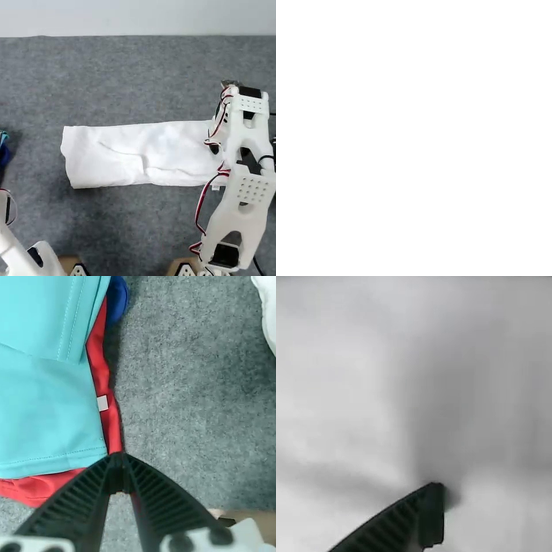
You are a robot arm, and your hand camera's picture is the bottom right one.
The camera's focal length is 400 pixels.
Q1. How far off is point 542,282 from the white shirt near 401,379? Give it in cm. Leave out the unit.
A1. 4.2

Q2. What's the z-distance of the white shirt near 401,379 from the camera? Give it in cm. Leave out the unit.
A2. 10.4

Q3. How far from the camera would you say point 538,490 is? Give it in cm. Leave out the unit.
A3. 11.1

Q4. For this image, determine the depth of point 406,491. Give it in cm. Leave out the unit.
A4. 12.0

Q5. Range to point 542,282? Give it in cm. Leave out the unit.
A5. 8.4

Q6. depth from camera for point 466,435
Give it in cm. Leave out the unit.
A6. 10.6

